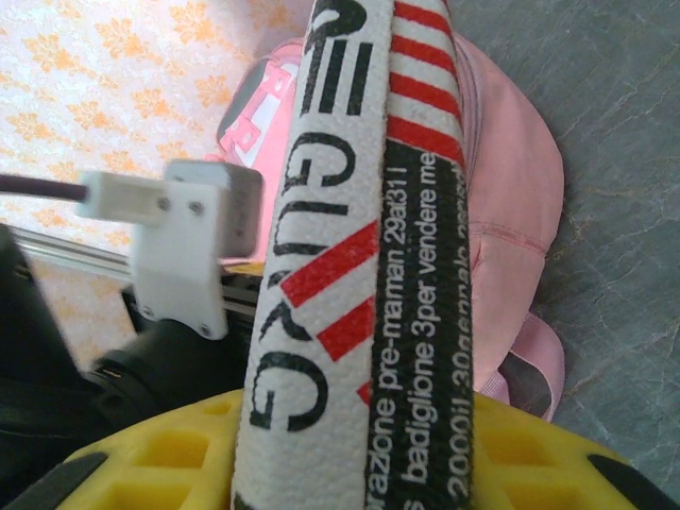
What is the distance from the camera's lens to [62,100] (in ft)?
1.88

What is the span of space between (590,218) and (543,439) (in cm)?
19.9

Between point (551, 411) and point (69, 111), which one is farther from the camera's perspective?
point (69, 111)

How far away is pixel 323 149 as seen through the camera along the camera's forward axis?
0.06 m

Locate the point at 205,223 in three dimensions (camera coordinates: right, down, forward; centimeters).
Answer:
(-5.8, -1.2, 17.2)

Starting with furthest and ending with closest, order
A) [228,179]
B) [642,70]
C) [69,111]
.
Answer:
[69,111]
[642,70]
[228,179]

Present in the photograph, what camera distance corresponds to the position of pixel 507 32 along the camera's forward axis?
319 millimetres

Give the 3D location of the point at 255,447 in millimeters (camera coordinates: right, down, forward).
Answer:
(-11, 25, 53)

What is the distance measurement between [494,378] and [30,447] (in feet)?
0.70

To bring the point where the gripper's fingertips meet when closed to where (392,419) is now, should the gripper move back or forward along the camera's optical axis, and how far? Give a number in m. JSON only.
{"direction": "back", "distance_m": 0.040}

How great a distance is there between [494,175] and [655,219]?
8.1cm

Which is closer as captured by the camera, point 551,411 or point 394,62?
point 394,62

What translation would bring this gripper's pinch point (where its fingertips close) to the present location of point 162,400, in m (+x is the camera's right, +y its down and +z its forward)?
(-0.073, 0.024, 0.070)

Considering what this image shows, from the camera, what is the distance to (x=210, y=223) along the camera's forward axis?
0.17 m

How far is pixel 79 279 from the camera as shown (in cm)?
83.7

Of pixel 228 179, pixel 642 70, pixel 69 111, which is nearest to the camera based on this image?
pixel 228 179

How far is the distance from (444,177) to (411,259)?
0.01 m

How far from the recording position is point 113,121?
60.9 centimetres

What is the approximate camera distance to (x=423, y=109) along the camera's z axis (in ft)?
0.23

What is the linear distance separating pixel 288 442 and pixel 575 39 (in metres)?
0.32

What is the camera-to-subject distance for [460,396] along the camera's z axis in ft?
0.18

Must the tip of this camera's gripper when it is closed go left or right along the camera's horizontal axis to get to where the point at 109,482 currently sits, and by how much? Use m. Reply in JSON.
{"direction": "left", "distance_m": 0.033}

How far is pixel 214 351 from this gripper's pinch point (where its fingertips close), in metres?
0.11

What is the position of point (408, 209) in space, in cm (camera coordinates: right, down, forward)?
(1.0, -0.6, 6.4)

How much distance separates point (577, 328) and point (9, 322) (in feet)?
0.79

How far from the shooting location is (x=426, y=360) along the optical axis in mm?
56

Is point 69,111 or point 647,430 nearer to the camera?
point 647,430
